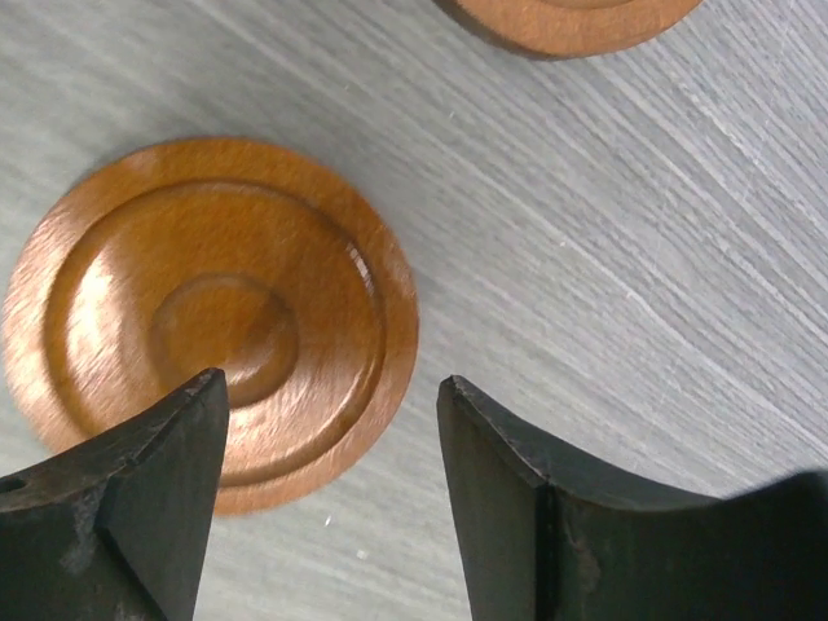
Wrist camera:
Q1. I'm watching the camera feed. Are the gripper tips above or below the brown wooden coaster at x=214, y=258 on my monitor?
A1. Below

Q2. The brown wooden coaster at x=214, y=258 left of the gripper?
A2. Yes

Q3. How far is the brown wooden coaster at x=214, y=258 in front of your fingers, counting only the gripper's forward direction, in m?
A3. 0.023 m

